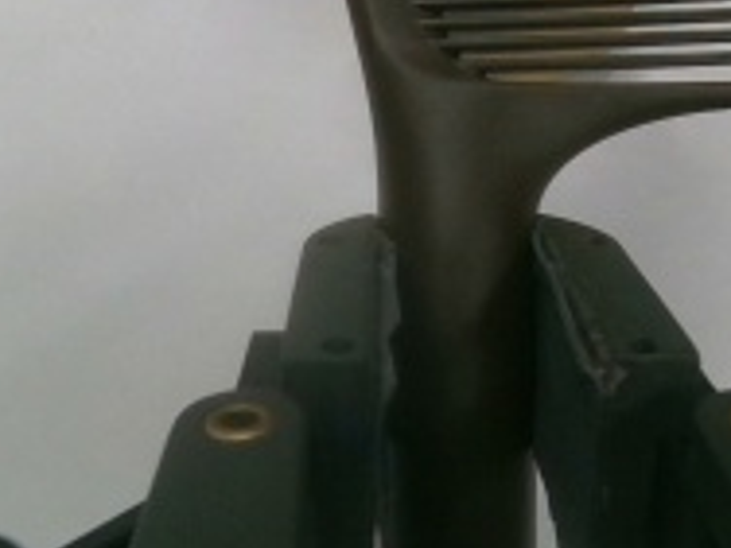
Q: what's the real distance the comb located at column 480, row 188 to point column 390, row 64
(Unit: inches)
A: 0.6 in
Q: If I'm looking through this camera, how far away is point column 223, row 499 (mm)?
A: 62 mm
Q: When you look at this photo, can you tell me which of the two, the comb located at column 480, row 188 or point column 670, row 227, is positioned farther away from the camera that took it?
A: point column 670, row 227
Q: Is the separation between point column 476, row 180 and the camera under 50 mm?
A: no
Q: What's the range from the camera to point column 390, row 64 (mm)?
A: 87 mm
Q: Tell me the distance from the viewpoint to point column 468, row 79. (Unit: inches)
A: 3.4 in
